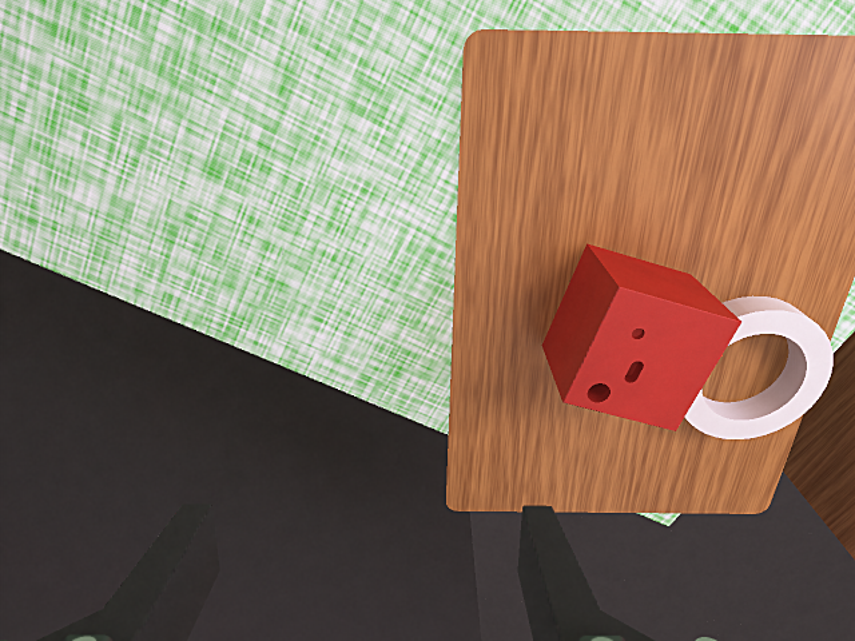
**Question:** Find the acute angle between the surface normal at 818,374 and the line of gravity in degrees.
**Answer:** Approx. 0°

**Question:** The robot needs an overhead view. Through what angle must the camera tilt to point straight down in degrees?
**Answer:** Approx. 27°

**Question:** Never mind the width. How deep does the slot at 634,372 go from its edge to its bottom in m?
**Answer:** Approx. 0.008 m

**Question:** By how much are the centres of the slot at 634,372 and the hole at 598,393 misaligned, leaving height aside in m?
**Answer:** Approx. 0.026 m

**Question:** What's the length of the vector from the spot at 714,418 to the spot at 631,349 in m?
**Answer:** Approx. 0.142 m

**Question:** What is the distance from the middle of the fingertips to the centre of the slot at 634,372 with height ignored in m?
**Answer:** Approx. 0.174 m

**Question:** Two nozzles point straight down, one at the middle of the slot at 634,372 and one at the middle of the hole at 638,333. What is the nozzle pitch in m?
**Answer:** Approx. 0.027 m

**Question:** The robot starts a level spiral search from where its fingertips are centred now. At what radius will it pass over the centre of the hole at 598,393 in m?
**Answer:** Approx. 0.168 m

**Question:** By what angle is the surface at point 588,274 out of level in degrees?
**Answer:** Approx. 90°

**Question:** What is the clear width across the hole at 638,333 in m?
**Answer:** Approx. 0.008 m

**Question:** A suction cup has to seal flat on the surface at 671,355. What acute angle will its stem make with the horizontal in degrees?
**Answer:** Approx. 90°

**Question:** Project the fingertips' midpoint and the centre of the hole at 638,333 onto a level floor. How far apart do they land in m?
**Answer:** Approx. 0.158 m

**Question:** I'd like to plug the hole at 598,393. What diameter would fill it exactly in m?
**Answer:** Approx. 0.015 m

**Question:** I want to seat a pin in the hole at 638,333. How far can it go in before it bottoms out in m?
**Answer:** Approx. 0.004 m

